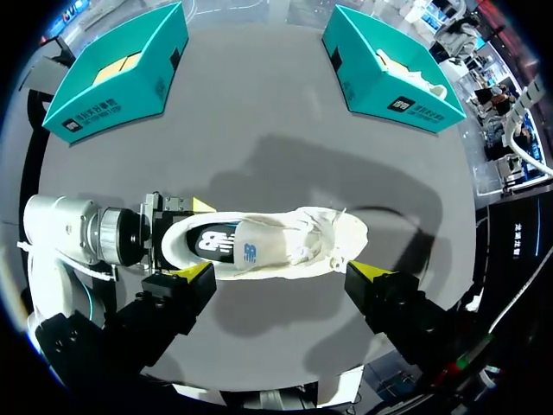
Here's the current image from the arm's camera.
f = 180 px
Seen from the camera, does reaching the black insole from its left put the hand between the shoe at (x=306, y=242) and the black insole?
No.
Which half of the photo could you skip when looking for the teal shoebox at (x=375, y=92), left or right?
Left.
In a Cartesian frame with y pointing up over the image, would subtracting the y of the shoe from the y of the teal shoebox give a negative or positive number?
Positive.
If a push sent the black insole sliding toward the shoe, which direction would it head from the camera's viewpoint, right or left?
Right.
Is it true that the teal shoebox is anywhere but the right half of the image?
No.
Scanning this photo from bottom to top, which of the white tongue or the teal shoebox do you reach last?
The teal shoebox.
